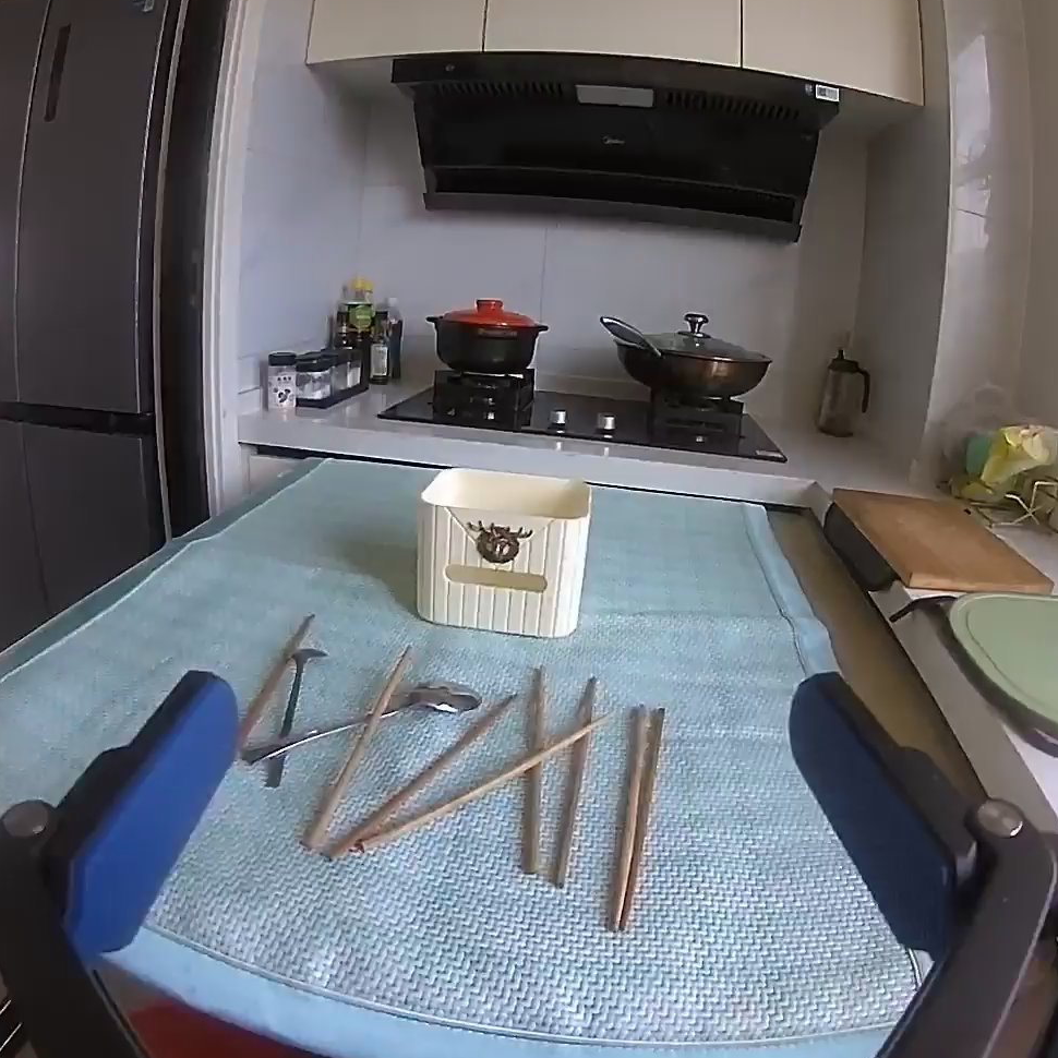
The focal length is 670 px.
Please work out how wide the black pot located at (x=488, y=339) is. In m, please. 0.208 metres
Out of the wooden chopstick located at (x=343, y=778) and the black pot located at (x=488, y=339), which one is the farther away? the black pot
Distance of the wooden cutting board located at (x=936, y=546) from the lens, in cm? 70.3 centimetres
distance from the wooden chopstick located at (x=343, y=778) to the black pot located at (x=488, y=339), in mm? 1027 millimetres
